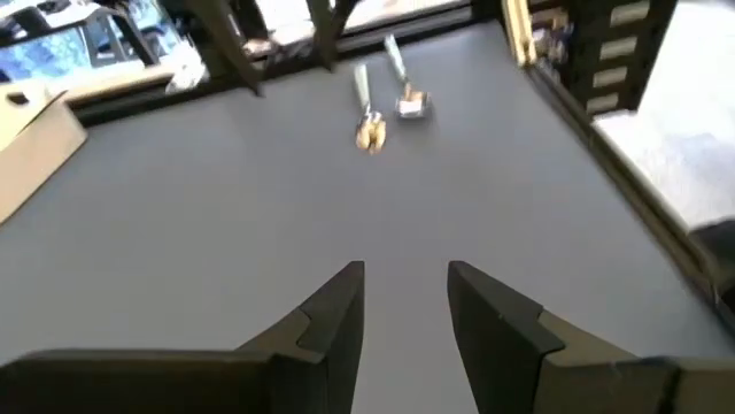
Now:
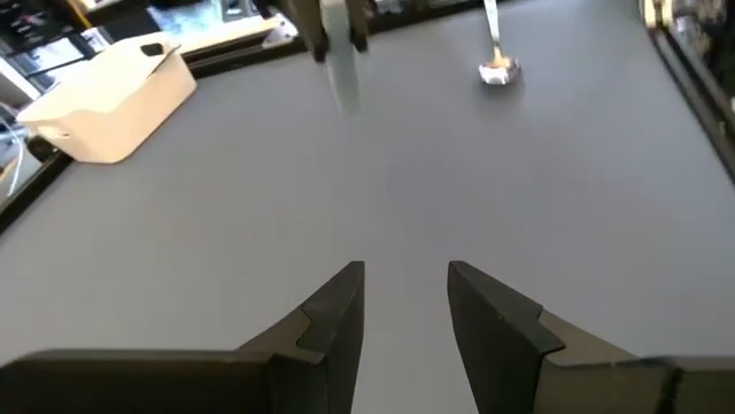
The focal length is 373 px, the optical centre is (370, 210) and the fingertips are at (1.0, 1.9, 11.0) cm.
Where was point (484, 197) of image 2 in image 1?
[423, 214]
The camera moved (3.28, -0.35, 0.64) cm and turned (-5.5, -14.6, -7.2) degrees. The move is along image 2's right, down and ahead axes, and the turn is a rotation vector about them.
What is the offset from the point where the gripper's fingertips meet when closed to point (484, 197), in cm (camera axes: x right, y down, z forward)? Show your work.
In image 1: (423, 214)
Lens distortion: small
With the camera's turn undone = (423, 214) rotated by (5.5, 14.6, 7.2) degrees = (527, 190)
Disparity in x = 527 - 484 = 43 px
Pixels from centre = 527 - 370 = 157 px
Depth = (focal length × move right - pixels from centre × move ahead) / disparity = (373 × 3.28 - 157 × 0.64) / 43 = (1223.44 - 100.48) / 43 = 1122.96 / 43 = 26.1 cm
Right of the camera = (x - centre x) × depth / focal length = (484 - 370) × 26.1 / 373 = 8.0 cm
Down from the camera = (y - centre y) × depth / focal length = (197 - 210) × 26.1 / 373 = -0.9 cm
Offset = (right, down, depth) - fingertips = (8.0, -0.9, 26.1) - (1.0, 1.9, 11.0) = (7.0, -2.8, 15.1) cm
Between the fingers? no
